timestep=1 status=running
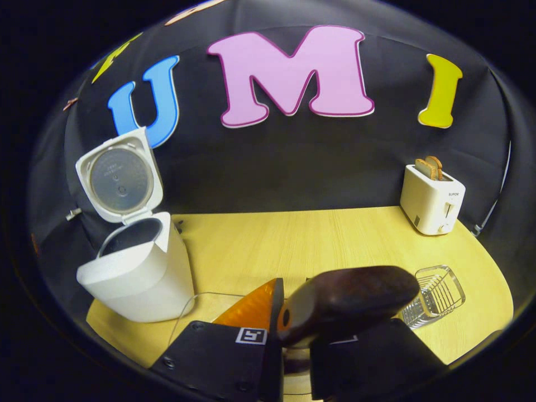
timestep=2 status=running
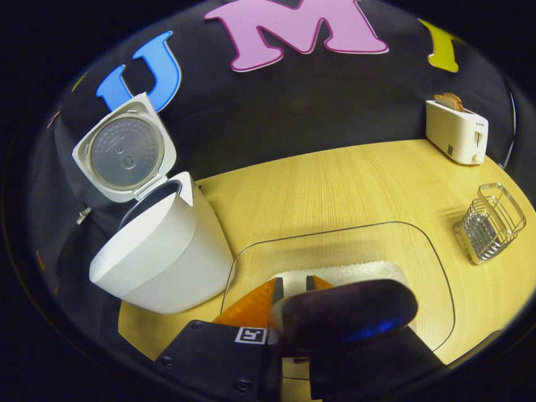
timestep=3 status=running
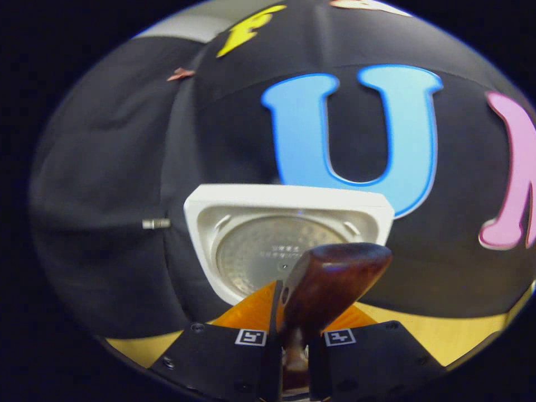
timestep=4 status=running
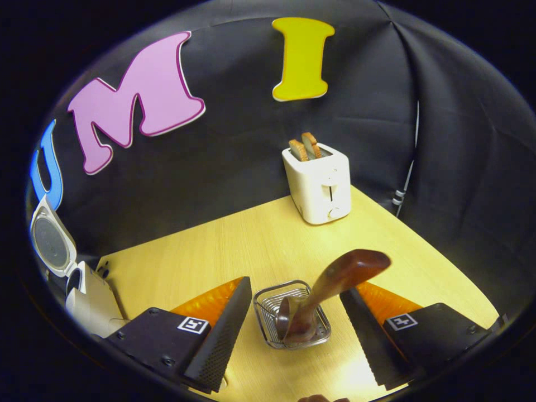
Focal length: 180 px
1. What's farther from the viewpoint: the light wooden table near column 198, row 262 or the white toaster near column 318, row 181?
The light wooden table.
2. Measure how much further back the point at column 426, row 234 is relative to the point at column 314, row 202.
Roughly 5.8 cm.
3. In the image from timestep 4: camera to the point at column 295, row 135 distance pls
Roughly 45.9 cm.
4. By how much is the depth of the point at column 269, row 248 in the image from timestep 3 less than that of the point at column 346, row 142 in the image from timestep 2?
27.6 cm.
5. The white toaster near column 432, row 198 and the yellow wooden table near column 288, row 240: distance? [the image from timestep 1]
Roughly 40.5 cm.
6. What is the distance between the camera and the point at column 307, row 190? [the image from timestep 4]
Roughly 36.4 cm.
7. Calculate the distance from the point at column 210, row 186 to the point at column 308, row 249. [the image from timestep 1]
Roughly 35.7 cm.
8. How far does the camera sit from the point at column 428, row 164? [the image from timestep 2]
Roughly 32.4 cm.
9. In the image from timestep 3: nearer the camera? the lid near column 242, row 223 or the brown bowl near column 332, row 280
The brown bowl.
